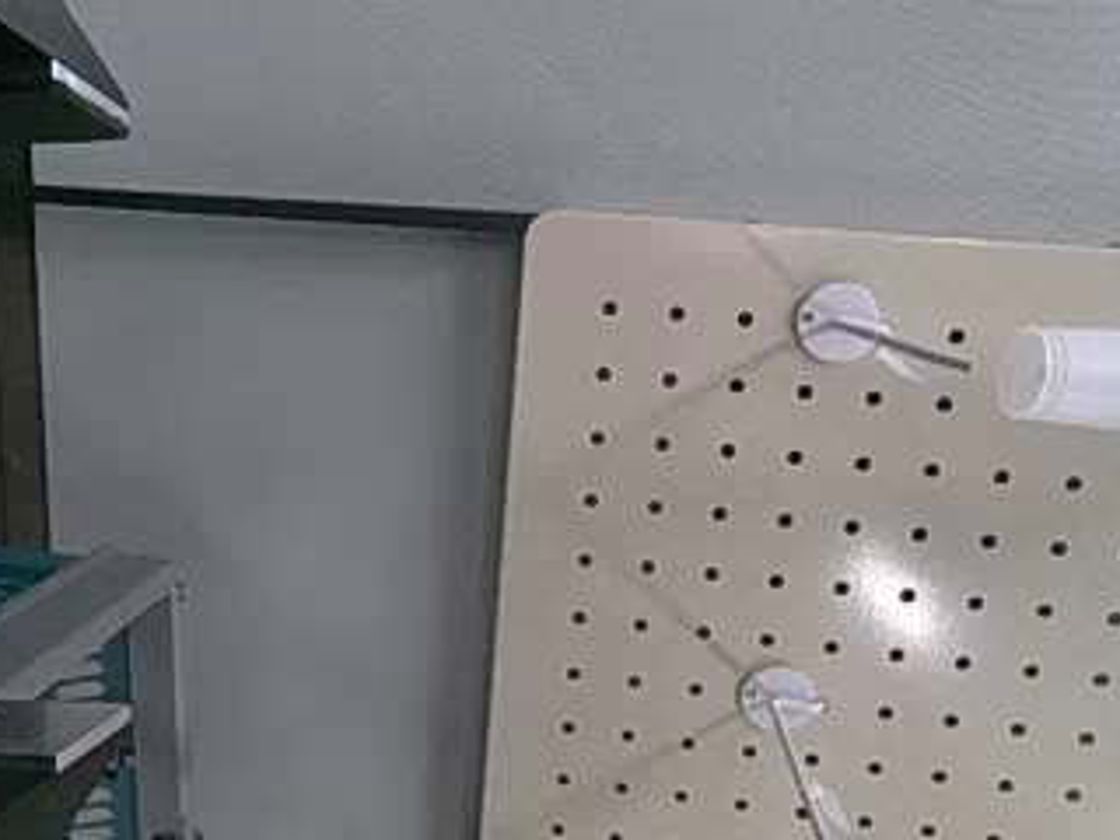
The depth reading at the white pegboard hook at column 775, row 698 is 353 millimetres.
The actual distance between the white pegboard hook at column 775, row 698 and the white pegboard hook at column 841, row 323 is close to 174 millimetres.
